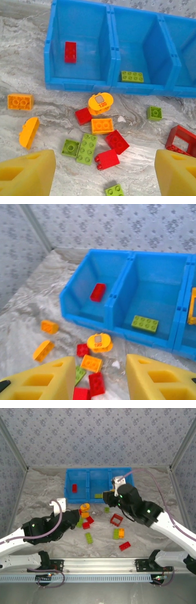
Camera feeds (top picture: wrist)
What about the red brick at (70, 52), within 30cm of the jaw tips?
nope
